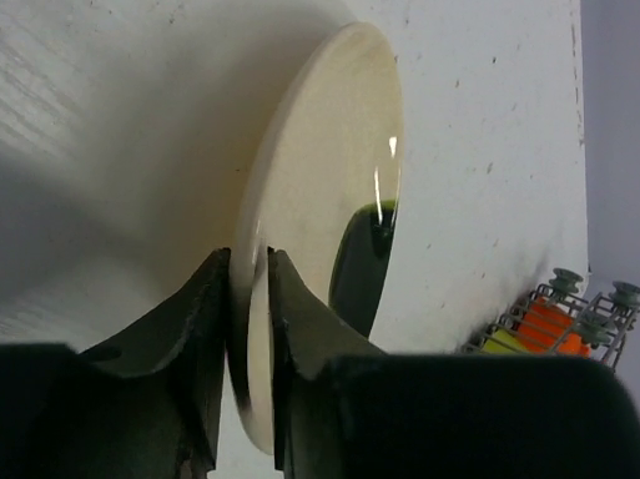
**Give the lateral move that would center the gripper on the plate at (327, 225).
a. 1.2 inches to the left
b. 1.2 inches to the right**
b.

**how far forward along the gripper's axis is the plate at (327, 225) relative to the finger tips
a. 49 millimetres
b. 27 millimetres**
a.

